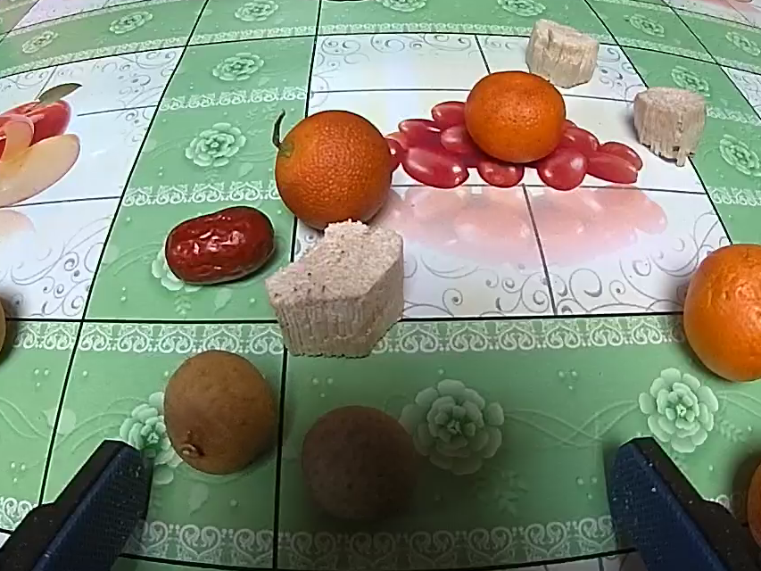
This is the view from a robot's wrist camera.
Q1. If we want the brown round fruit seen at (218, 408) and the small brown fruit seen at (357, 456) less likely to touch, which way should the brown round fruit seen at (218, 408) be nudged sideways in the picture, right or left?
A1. left

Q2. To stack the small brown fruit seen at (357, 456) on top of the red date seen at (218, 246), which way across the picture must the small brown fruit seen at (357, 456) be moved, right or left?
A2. left

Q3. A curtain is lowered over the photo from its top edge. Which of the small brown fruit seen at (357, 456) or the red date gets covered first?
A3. the red date

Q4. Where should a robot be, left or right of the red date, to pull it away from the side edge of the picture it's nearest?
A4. right

